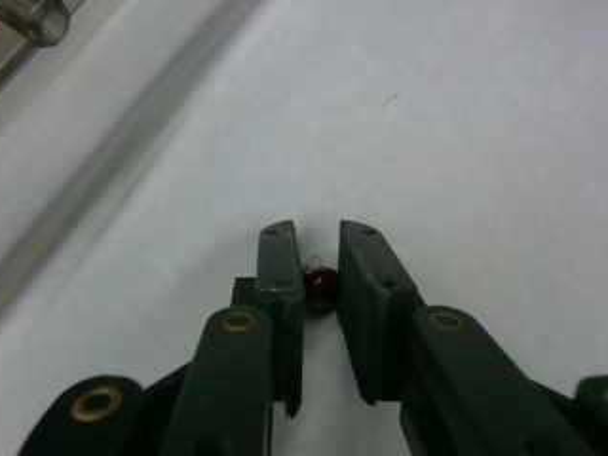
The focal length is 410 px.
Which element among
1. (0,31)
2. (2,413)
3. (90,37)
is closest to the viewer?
(0,31)

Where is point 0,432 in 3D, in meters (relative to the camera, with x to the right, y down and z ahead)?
(-0.075, 0.051, 0.098)

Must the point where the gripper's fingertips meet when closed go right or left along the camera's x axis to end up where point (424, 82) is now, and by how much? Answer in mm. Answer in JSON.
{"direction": "right", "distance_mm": 33}

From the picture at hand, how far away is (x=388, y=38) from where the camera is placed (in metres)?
0.130

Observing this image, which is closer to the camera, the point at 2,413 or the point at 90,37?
the point at 2,413

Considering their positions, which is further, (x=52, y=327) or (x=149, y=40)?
(x=149, y=40)

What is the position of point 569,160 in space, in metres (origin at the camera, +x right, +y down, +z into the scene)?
(0.077, -0.020, 0.124)

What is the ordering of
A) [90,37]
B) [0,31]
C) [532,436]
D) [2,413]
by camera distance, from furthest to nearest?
[90,37] > [2,413] > [0,31] > [532,436]

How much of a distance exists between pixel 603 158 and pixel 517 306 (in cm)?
5.3

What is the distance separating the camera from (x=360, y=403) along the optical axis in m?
0.105

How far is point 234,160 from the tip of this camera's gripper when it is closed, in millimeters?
36

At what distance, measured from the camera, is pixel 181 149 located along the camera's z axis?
11.8cm

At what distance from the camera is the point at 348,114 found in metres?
0.123

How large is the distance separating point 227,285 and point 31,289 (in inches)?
2.07

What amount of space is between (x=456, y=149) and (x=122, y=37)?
0.108 m

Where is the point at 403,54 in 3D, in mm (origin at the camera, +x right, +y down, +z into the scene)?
(31, -54, 129)

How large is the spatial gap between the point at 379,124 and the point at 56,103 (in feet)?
0.317

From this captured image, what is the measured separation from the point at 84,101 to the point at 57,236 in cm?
4.1

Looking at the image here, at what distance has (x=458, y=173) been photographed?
121 millimetres

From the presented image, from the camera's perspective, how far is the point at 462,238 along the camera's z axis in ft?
0.383

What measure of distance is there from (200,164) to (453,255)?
0.075 m

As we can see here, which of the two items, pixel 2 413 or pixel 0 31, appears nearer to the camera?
pixel 0 31

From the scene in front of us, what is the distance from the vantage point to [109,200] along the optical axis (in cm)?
11.3

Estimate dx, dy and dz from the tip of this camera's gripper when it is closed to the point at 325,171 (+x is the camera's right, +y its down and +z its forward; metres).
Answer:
(0.002, -0.024, 0.005)

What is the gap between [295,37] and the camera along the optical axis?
12.8cm

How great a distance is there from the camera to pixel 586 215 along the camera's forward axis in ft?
0.395

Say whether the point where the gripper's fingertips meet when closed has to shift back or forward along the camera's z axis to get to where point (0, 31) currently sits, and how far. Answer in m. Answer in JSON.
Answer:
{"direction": "back", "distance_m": 0.041}
